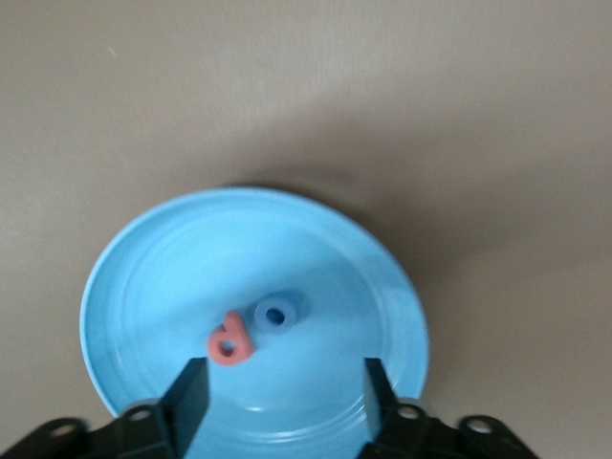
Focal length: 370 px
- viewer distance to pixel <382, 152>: 19.3 cm
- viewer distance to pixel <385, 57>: 18.0 cm
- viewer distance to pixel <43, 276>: 22.7 cm
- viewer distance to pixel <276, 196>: 17.9 cm
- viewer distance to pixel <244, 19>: 17.8 cm
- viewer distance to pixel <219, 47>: 18.2 cm
